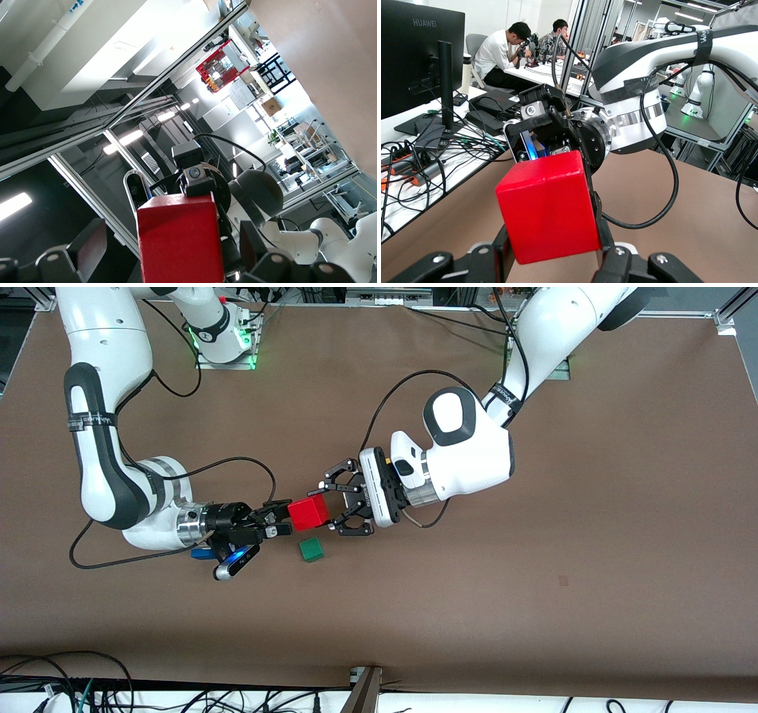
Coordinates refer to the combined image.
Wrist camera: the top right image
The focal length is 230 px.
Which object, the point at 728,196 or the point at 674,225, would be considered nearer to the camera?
the point at 674,225

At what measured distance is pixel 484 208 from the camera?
62.6 cm

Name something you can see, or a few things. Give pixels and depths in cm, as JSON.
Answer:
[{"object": "monitor", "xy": [416, 53], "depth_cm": 75.0}]

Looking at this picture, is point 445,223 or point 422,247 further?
point 445,223

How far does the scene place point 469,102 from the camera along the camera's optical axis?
1090 mm

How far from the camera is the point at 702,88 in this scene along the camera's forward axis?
2.366m

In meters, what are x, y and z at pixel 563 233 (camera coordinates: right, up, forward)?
(-0.004, -0.050, 0.127)

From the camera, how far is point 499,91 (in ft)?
4.355

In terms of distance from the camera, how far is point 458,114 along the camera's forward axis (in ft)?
3.456

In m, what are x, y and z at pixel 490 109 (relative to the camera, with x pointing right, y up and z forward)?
(-0.386, 0.162, 1.083)

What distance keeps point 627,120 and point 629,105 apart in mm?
23

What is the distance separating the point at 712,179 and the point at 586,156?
1.105 meters

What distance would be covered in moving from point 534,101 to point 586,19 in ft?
3.965

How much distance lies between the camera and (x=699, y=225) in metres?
0.803

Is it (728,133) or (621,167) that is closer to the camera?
(621,167)

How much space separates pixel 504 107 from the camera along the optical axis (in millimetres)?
1142

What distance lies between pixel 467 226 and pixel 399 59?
54.9 cm

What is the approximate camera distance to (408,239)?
1.627ft
